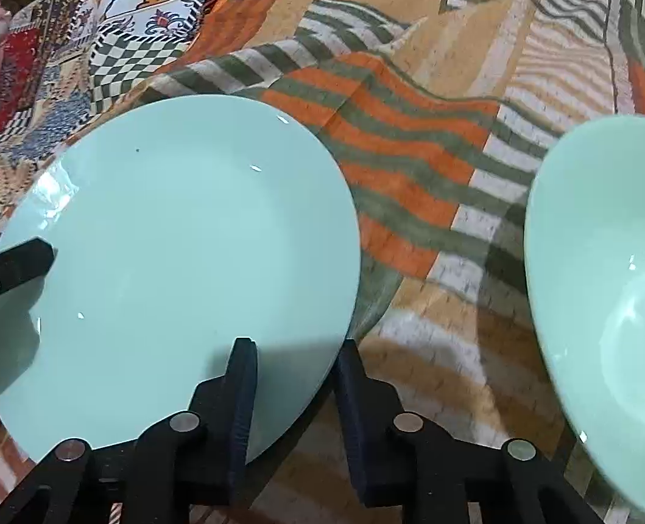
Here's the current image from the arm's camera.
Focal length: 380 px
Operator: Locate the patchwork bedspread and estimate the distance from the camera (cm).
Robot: column 423, row 144, 16 centimetres
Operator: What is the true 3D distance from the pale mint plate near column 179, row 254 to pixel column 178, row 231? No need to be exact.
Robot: 1 centimetre
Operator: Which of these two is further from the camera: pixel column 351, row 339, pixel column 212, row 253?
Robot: pixel column 212, row 253
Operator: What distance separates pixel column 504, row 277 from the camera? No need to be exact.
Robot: 13 centimetres
